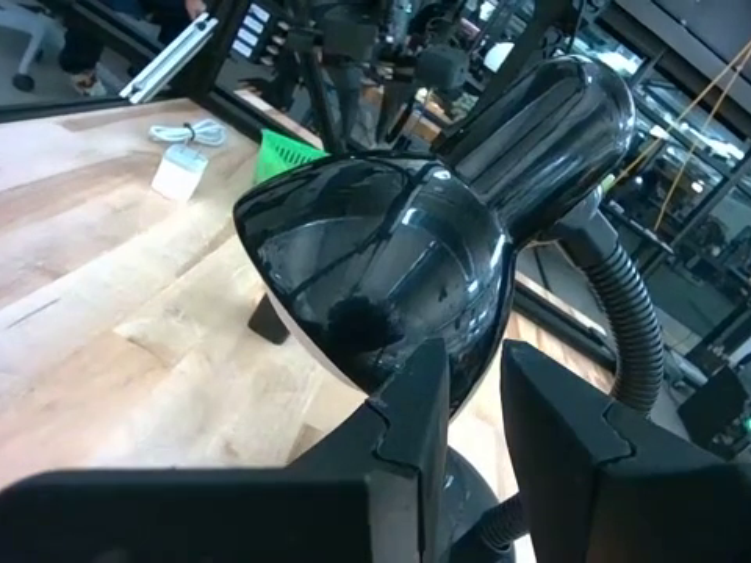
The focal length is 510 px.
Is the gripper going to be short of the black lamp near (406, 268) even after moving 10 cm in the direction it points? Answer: no
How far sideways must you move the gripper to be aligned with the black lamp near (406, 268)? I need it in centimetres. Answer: left 2.2 cm
